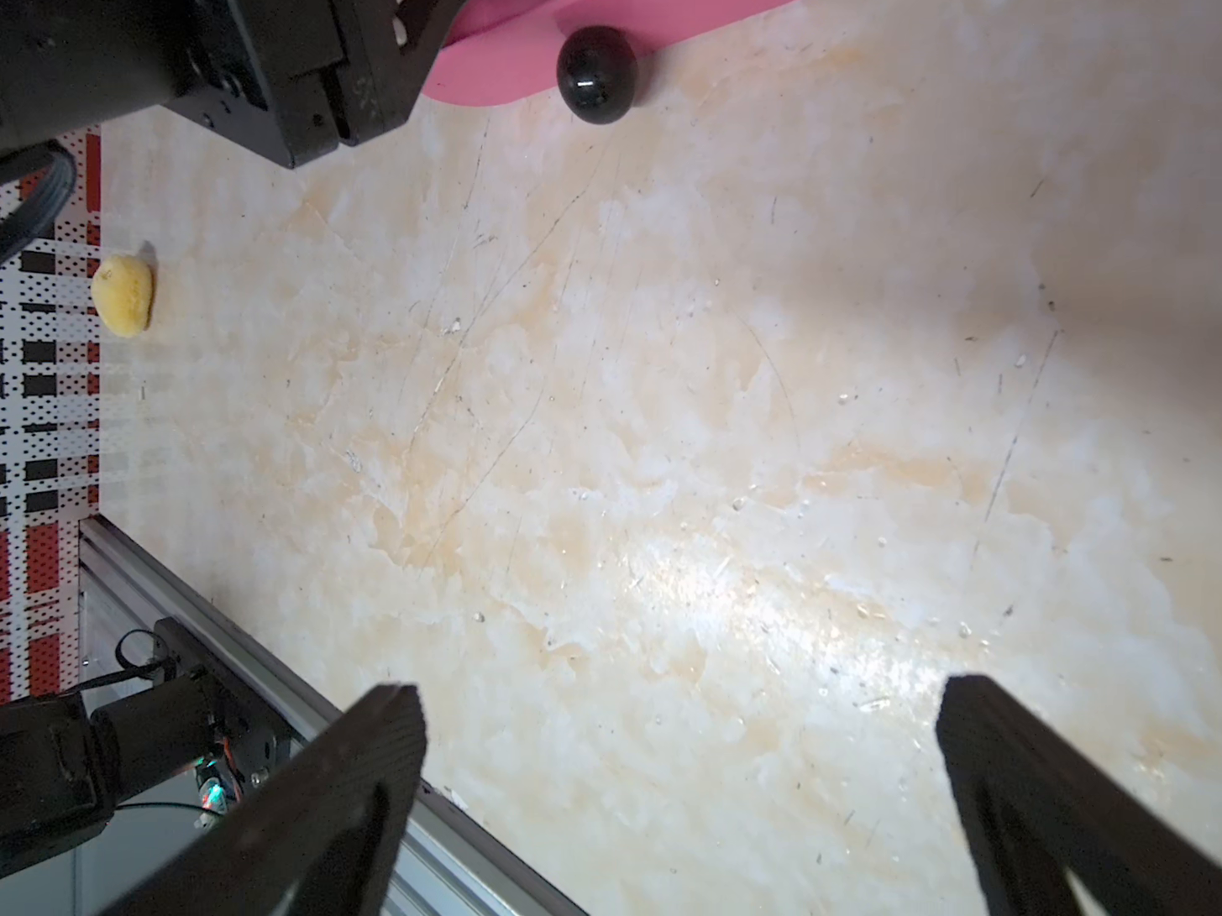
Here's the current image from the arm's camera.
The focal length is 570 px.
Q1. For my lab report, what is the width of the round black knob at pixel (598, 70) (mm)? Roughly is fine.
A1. About 29 mm, judging by the image.

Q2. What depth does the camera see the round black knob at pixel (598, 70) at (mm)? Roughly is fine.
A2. 205 mm from the camera.

